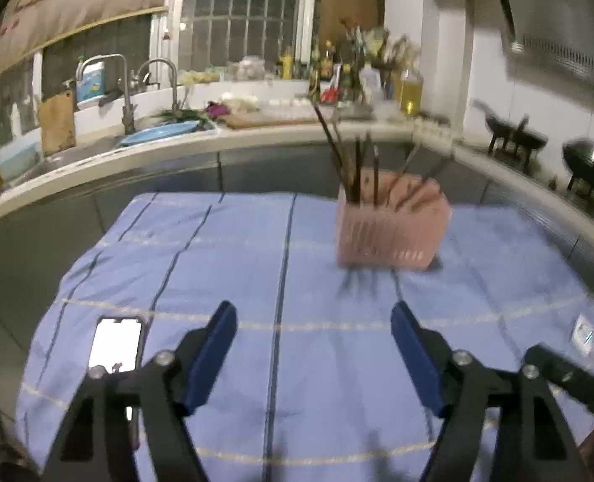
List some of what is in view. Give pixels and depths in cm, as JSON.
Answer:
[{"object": "blue cloth", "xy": [225, 272], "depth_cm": 35.5}]

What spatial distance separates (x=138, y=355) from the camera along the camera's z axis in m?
0.232

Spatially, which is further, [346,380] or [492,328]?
[492,328]

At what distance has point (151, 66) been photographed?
2.767 ft

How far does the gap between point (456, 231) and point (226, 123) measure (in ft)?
2.364

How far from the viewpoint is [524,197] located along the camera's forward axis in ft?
1.838

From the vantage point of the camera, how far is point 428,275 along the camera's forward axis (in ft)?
1.221

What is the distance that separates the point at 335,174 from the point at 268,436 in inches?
31.51

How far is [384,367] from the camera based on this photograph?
0.825 feet

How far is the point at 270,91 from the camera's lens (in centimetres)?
109.0

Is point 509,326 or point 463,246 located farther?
point 463,246

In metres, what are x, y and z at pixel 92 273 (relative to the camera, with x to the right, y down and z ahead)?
(-0.330, 0.051, 0.318)

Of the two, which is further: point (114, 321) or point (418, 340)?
point (114, 321)

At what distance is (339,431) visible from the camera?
0.640 ft

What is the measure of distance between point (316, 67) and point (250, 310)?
130.2 cm

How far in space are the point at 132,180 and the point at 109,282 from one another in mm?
380

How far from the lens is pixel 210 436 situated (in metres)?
0.180

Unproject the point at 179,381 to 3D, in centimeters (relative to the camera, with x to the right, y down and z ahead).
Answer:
(-3.7, 4.3, 6.6)
